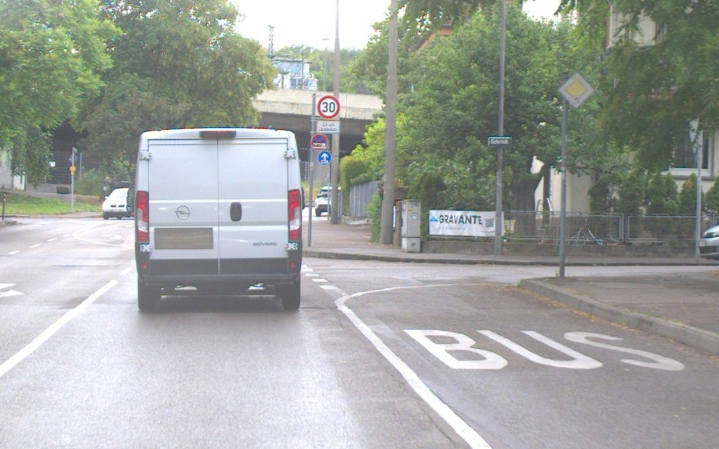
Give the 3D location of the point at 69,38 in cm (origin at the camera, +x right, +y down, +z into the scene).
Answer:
(-995, -636, 7627)

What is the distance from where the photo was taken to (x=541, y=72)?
50389 mm

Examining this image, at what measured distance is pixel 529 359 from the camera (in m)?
19.9

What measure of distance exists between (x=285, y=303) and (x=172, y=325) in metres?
4.51

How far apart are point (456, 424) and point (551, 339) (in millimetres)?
8307

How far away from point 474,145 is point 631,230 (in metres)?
4.83

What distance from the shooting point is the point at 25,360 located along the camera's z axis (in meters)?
19.3

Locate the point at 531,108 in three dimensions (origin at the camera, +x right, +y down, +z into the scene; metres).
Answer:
(3.83, -2.56, 49.79)

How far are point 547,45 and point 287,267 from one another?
24813 millimetres

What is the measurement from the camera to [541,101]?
4921cm

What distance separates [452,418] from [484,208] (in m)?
42.6

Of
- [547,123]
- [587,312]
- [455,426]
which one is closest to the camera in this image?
[455,426]

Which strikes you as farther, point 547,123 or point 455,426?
point 547,123

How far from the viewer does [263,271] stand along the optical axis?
86.0ft

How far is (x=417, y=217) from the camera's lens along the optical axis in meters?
57.1

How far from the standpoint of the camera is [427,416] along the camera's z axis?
15.2m

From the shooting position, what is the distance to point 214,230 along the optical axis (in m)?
26.1

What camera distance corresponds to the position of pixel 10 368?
1855cm

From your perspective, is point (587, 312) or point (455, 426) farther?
point (587, 312)

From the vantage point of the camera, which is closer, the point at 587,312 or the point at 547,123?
the point at 587,312

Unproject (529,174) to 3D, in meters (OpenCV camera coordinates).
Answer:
(4.59, -1.34, 60.32)

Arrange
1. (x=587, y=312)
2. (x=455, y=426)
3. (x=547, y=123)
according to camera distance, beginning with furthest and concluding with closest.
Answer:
(x=547, y=123) > (x=587, y=312) > (x=455, y=426)

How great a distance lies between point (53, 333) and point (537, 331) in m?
5.16
